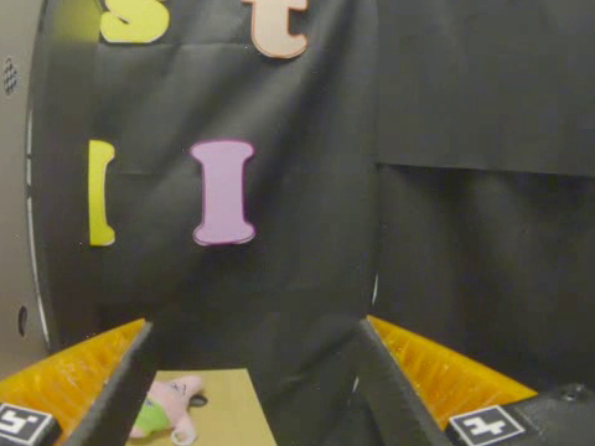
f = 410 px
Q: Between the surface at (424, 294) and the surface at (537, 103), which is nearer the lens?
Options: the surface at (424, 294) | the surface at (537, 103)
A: the surface at (537, 103)
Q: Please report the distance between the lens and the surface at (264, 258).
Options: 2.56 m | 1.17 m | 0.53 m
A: 1.17 m
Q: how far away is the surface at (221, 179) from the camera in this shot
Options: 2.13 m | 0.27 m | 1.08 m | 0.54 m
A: 1.08 m
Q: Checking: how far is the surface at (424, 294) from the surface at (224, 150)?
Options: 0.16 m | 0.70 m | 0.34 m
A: 0.70 m
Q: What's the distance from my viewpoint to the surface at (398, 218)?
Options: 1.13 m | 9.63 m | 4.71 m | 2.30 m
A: 1.13 m
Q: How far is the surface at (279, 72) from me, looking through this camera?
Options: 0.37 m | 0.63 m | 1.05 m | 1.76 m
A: 1.05 m
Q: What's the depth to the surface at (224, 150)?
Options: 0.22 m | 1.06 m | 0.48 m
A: 1.06 m
